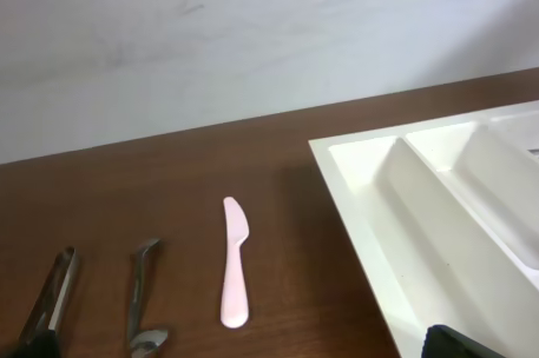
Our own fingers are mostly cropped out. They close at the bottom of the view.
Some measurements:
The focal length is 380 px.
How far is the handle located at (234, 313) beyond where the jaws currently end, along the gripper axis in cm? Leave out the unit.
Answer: 16.5
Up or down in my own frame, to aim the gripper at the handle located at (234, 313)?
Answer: down
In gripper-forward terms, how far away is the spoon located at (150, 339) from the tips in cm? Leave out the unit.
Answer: 14.8
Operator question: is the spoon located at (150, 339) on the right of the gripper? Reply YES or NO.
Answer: NO
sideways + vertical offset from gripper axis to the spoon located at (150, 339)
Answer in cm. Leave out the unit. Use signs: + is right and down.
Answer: -7.2, 14.3
